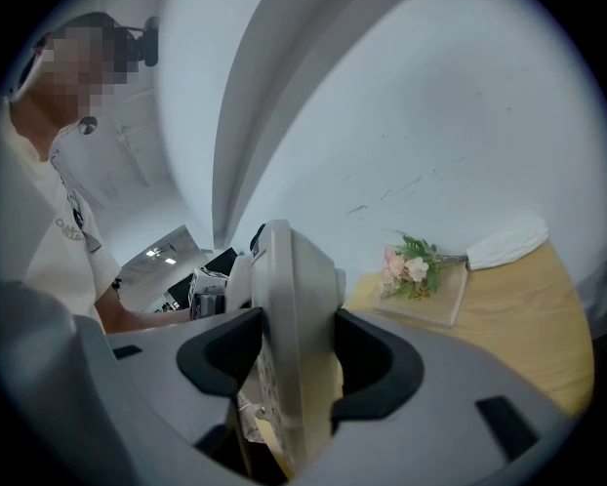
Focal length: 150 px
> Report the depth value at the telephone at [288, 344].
7.2cm
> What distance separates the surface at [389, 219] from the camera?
38.6cm
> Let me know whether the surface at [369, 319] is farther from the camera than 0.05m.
yes
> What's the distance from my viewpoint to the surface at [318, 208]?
54.6cm
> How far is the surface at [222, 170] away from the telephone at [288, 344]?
82.8cm
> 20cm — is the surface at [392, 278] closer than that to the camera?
no
